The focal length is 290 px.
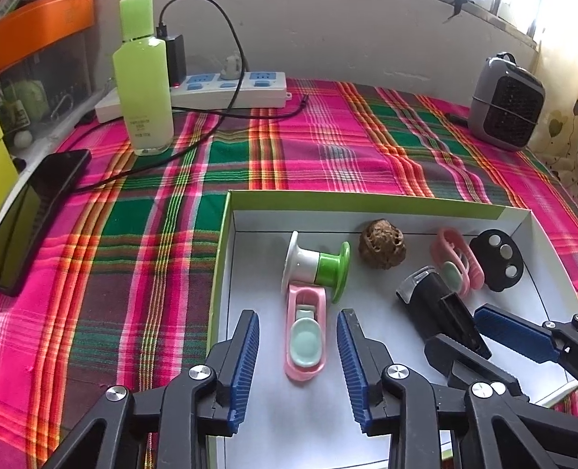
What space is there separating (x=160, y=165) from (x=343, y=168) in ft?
0.538

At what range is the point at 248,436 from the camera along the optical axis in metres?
0.106

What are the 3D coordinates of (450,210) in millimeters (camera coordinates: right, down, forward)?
(112, -18, 176)

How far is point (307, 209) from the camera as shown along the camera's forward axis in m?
0.171

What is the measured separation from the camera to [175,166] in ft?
0.770

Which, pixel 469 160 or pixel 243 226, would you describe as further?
pixel 469 160

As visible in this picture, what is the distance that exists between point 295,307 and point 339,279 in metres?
0.026

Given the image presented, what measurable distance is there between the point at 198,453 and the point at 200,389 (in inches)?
0.87

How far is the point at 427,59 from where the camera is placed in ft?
1.461

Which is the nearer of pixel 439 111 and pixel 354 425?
pixel 354 425

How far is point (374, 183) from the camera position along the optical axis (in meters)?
0.232

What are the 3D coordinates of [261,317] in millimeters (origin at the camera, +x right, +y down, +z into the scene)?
(-15, 44, 148)

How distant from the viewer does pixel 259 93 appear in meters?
0.306

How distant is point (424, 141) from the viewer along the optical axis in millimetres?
300

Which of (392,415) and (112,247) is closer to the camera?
(392,415)

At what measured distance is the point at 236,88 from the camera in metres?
0.287

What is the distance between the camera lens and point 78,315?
0.453 feet

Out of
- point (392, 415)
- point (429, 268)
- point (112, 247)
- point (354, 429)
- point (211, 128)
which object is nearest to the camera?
point (392, 415)

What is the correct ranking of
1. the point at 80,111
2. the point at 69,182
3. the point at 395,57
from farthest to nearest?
1. the point at 395,57
2. the point at 80,111
3. the point at 69,182

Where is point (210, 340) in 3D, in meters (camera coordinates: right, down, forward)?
(-0.031, 0.041, 0.103)

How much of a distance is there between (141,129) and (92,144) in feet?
0.354

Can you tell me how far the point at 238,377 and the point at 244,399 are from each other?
1.1 cm

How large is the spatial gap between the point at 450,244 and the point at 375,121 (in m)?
0.208
